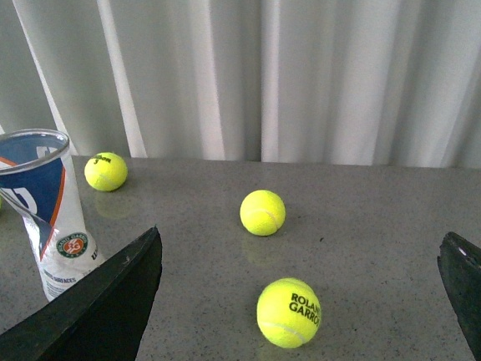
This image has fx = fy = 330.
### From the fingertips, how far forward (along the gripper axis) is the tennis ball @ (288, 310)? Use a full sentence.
The gripper's remaining advance to be level with the tennis ball @ (288, 310) is 138 mm.

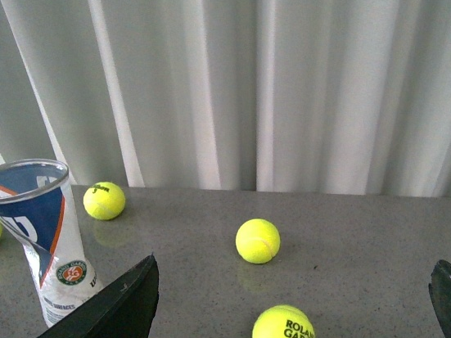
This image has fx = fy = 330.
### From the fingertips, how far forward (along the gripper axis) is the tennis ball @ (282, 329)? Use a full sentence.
The gripper's remaining advance to be level with the tennis ball @ (282, 329) is 145 mm.

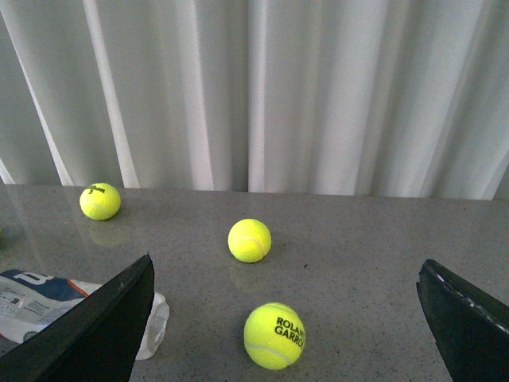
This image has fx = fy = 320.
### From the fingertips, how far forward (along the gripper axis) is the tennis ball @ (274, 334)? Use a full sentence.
The gripper's remaining advance to be level with the tennis ball @ (274, 334) is 138 mm.

